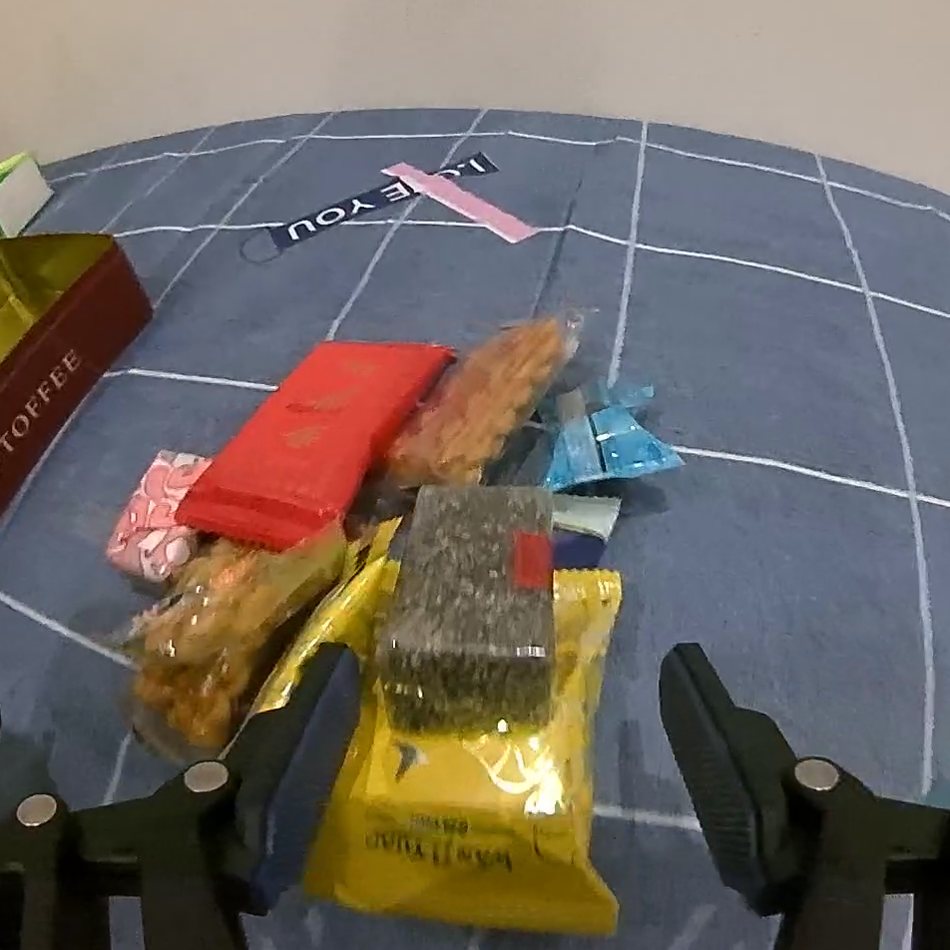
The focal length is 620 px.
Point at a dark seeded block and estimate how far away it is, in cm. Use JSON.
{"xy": [470, 627], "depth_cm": 12.3}
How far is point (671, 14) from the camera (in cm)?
30.6
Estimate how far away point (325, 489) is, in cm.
18.0
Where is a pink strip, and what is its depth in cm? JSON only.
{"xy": [431, 185], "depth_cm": 32.9}
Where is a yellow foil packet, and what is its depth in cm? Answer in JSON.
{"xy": [448, 829], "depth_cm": 11.6}
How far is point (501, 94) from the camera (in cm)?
38.5
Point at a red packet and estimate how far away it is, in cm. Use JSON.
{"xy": [287, 478], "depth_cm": 18.4}
